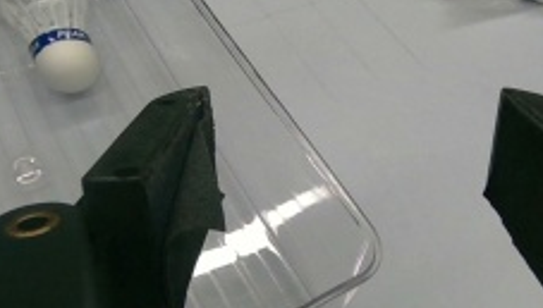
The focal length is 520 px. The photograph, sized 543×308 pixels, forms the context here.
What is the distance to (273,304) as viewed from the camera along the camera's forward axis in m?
0.203

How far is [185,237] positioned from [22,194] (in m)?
0.158

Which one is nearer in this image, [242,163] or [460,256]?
[460,256]

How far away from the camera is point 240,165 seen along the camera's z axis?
0.241 metres

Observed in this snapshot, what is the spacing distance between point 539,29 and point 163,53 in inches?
9.15

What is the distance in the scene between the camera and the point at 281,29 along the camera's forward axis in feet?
0.980

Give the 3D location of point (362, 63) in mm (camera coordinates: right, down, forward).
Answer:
(51, -51, 287)

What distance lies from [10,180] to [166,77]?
8.5 cm

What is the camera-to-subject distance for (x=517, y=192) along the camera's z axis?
0.095 meters

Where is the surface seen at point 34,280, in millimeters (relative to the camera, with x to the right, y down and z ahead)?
(-29, 16, 67)

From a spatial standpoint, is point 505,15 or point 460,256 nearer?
point 460,256

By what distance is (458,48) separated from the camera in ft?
0.985

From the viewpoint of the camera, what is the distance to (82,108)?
0.835ft

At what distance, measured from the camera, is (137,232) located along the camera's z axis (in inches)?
3.11

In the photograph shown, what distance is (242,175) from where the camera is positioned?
0.780 ft

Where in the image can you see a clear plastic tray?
(300, 165)

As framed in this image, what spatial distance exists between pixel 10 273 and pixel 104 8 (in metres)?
0.254

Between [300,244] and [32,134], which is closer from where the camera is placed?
[300,244]
